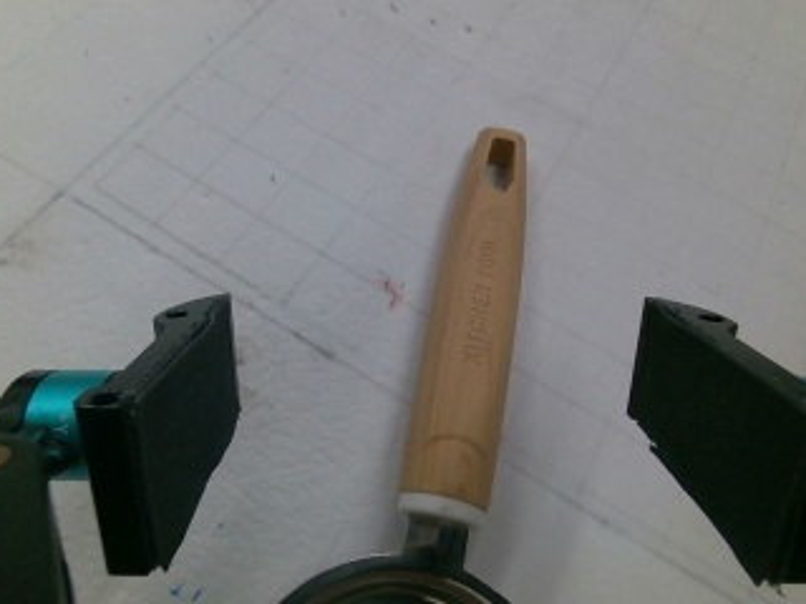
> How much jaw opening does the handle @ (x=459, y=398) require?
2.2 centimeters.
